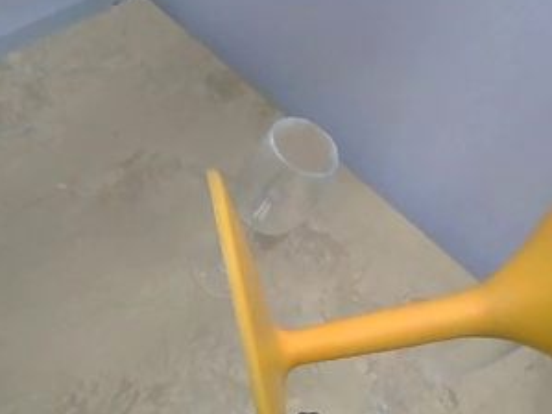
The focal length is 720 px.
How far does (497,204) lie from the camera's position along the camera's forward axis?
817mm

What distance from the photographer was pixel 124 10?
33.90 inches

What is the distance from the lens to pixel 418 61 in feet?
2.587

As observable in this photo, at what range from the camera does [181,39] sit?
871mm

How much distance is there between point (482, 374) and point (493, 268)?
155 millimetres

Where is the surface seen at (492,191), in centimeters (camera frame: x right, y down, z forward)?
(24.6, -1.8, 81.3)

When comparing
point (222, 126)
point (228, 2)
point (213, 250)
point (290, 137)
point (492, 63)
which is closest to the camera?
point (290, 137)

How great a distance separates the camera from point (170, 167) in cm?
74.1

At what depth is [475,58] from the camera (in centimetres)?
75.4

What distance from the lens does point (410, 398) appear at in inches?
27.01

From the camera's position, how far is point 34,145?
0.689 m

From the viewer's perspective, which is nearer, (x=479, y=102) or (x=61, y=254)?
(x=61, y=254)

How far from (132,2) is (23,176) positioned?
0.302 meters

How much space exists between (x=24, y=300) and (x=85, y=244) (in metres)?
0.078

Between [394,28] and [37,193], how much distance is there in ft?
1.316

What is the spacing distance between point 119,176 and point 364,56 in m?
0.305

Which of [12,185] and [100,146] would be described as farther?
[100,146]

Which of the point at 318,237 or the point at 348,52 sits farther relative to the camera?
the point at 348,52

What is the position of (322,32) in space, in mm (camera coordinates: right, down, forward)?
(53, -192, 833)

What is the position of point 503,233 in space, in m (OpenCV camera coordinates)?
(0.267, 0.031, 0.830)

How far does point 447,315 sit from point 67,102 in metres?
0.657

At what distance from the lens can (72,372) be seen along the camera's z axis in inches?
22.24

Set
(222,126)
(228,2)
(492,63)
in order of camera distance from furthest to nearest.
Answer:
(228,2) > (222,126) > (492,63)
